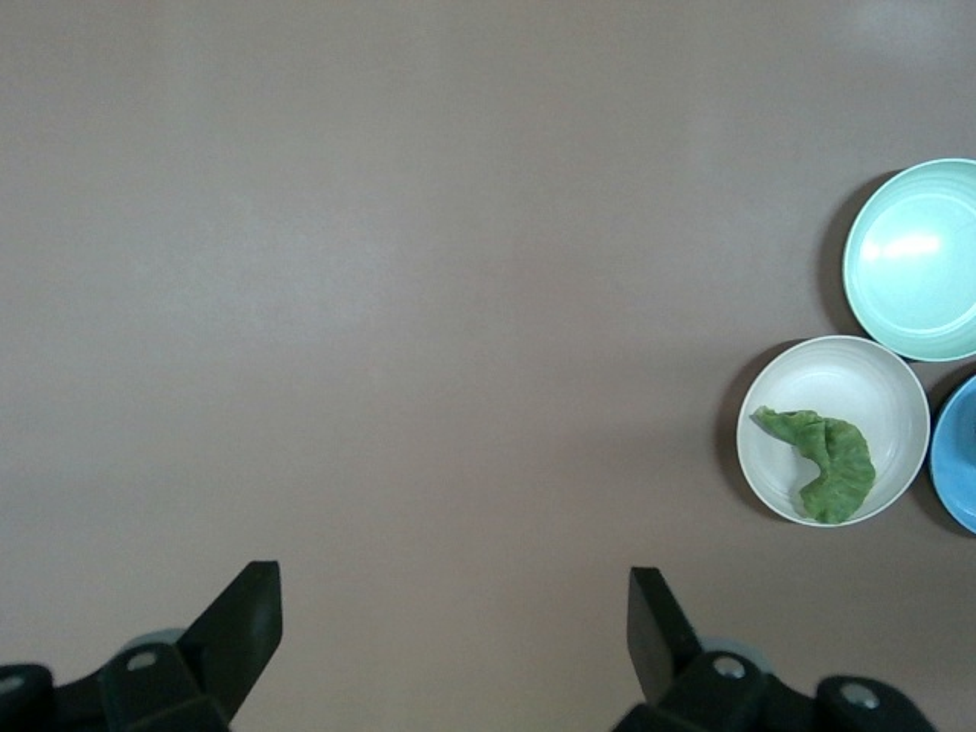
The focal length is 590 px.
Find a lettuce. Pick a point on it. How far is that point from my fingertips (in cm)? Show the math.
Where the fingertips would meet: pixel (455, 595), depth: about 16.4 cm
Lettuce: pixel (821, 462), depth: about 59.9 cm
Forward = object depth - fingertip depth = 59.9 - 16.4 = 43.5 cm
Right of the fingertips: about 34.6 cm
Down from the fingertips: about 3.0 cm
Distance = sqrt(forward^2 + right^2 + down^2) = sqrt(43.5^2 + 34.6^2 + 3.0^2) = 55.7 cm
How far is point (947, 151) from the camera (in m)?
0.592
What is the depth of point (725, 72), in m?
0.583
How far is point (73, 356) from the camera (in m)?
0.611
